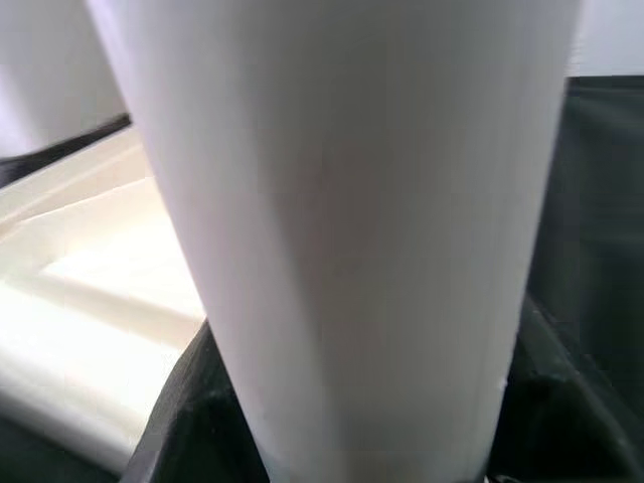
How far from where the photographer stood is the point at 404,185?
0.141ft

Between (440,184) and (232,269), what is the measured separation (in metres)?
0.027

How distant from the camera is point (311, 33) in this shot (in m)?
0.035

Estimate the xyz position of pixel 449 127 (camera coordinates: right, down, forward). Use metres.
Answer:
(0.013, -0.011, 0.041)

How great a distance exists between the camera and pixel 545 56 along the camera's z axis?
0.137ft

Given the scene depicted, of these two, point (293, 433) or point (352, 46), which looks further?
point (293, 433)

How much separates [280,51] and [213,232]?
0.074ft

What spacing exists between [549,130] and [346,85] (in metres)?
0.027

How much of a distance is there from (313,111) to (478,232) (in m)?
0.025

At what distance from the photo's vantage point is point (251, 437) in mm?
62

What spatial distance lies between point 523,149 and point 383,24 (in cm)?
2.2

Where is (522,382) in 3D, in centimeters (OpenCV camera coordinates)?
(2.9, 2.1, 5.8)

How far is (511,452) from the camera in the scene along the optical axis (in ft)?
0.203

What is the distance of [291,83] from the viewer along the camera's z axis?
0.124 feet

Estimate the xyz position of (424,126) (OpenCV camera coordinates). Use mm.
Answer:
(10, -11, 41)

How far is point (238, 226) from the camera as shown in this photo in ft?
0.154

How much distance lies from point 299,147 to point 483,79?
0.065 feet

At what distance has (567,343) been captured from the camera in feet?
0.203

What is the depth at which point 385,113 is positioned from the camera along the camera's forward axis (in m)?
0.040
